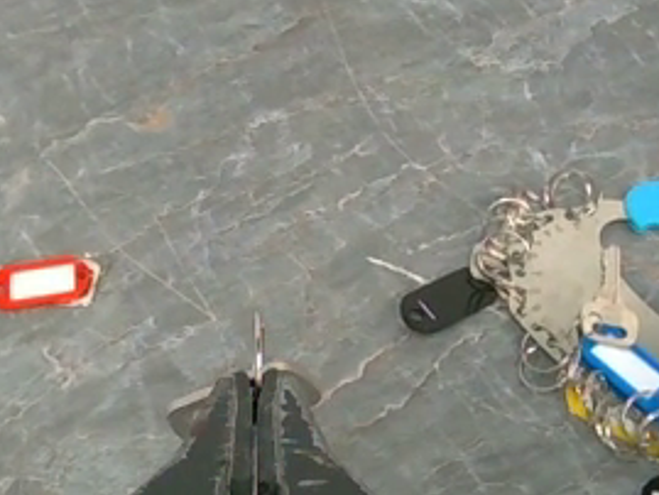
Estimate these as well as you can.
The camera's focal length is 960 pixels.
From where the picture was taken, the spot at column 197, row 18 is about 524 millimeters away.
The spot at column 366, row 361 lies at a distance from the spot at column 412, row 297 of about 35 millimeters.
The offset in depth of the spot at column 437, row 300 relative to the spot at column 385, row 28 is -91 millimeters.
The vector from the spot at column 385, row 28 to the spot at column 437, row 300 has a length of 168 millimeters.
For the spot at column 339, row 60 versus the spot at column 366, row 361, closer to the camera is the spot at column 366, row 361.
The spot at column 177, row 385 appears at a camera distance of 411 millimeters.
